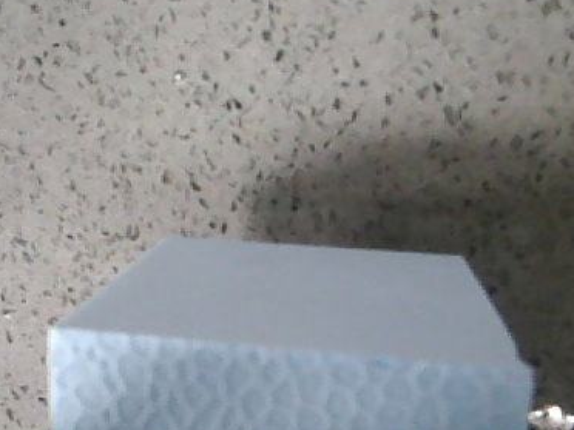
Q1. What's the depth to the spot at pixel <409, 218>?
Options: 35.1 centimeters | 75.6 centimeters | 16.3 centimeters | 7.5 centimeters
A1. 16.3 centimeters

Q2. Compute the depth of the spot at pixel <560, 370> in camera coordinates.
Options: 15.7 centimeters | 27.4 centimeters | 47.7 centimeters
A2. 15.7 centimeters

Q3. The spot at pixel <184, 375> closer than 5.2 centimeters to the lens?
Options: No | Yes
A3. No

